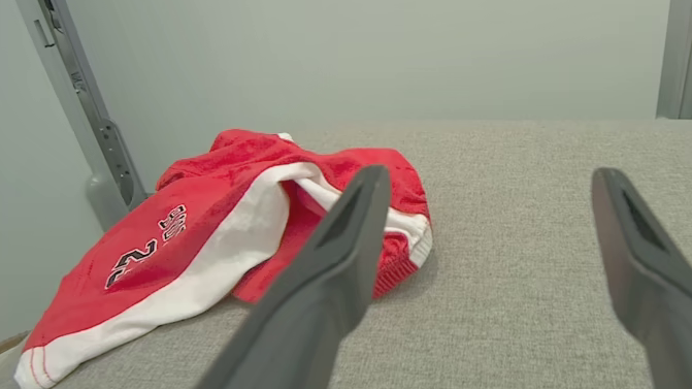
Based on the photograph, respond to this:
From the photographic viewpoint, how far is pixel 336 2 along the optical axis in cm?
77.6

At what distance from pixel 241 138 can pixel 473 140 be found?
0.687ft

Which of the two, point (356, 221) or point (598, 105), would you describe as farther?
point (598, 105)

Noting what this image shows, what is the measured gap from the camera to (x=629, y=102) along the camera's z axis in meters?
0.70

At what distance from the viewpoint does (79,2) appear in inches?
36.31

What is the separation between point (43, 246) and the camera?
2.422ft

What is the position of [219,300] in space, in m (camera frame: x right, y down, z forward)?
(-0.073, 0.063, 0.332)

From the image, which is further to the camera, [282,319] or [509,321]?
[509,321]

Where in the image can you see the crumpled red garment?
(155, 251)

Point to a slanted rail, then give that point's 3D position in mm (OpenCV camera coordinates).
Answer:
[41,8], at (-379, -237, 712)

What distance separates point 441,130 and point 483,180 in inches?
4.54

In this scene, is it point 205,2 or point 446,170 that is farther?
point 205,2

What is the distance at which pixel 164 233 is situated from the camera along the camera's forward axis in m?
0.39

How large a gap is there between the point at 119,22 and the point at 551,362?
35.80 inches

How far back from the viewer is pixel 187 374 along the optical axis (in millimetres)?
292

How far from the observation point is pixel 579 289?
0.27 m

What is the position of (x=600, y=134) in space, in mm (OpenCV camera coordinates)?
(227, -53, 414)

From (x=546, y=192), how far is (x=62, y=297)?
1.098 feet

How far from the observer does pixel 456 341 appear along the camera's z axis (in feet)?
0.86
